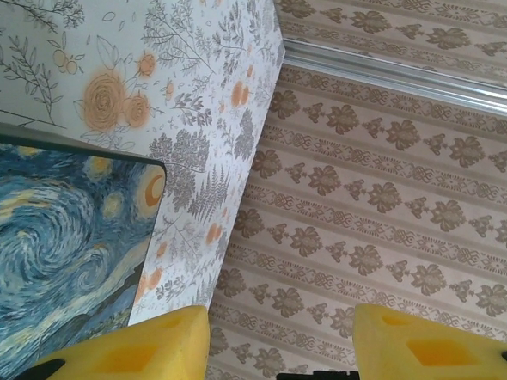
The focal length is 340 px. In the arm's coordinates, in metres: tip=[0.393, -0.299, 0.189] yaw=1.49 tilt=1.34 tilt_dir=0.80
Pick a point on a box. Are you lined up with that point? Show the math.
Box: at (58, 248)
Where the gripper would land, going straight down: left of the image
Gap right in the image ~ 0.004 m
Gap up in the image ~ -0.032 m
Image right, in the arm's axes = (cos(yaw), sin(yaw)) = (cos(1.49), sin(1.49)) = (0.081, 0.997)
Image up, in the arm's axes = (-sin(yaw), cos(yaw)) = (-0.997, 0.081)
Move = gap right * image right + gap up * image up = 0.004 * (0.081, 0.997) + (-0.032) * (-0.997, 0.081) = (0.032, 0.001) m
New position = tip + move = (0.393, -0.299) + (0.032, 0.001) = (0.425, -0.298) m
Length of the move = sqrt(0.032**2 + 0.001**2) = 0.032 m
Lined up (within 0.02 m)? 0.032 >= 0.02, so no
